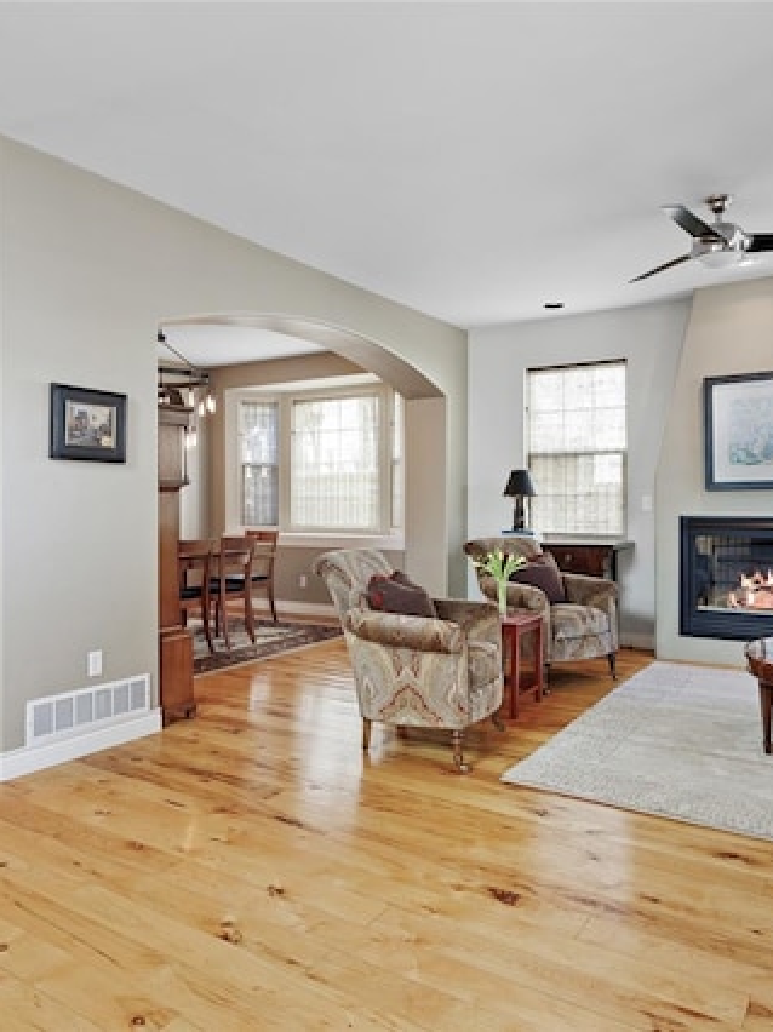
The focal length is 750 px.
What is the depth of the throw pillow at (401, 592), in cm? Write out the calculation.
Opposite edges: (365, 591), (432, 599)
True size ≈ 34.8 cm
Size in the image = √((432 - 365)² + (599 - 591)²) = 67 px
Distance from the camera = focal length × true size / size in the image = 750 × 34.8 / 67 = 389.6 cm
